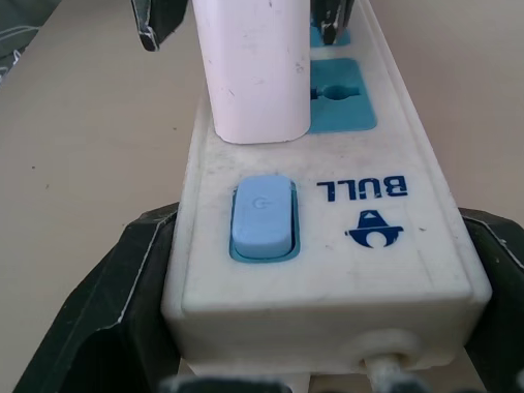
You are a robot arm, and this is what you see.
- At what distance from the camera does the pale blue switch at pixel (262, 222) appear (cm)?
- around 7.5 cm
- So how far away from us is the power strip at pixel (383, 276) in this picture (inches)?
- around 2.7 in
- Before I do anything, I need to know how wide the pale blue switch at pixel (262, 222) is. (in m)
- around 0.011 m
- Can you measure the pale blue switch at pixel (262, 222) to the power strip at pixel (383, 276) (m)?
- around 0.023 m
